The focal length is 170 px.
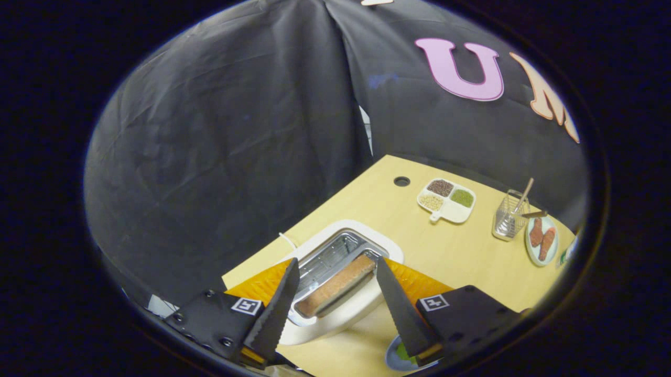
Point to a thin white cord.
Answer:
(287,239)

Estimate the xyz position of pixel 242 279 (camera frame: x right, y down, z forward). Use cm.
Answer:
(-23.7, 23.3, 31.9)

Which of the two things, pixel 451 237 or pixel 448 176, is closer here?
pixel 451 237

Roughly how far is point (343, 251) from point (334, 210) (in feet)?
0.87

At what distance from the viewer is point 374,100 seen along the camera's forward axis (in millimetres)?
590

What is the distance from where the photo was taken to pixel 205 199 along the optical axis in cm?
43.9

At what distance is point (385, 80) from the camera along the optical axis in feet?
1.64

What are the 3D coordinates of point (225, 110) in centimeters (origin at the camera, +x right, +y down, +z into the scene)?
(-35.3, -29.9, 37.8)

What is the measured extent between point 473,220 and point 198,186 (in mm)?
800

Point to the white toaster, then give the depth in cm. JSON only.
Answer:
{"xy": [343, 313], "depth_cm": 12.3}

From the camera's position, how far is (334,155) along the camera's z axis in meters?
0.72

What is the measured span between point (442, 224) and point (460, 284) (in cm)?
17.7

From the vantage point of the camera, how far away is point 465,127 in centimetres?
42.8

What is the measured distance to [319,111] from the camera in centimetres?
59.4

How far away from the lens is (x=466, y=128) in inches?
16.86

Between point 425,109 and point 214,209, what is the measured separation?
2.766 feet

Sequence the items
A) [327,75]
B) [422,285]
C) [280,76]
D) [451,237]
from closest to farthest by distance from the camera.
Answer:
1. [422,285]
2. [451,237]
3. [280,76]
4. [327,75]

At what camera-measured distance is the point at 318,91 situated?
54.6cm

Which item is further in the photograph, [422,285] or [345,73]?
[345,73]
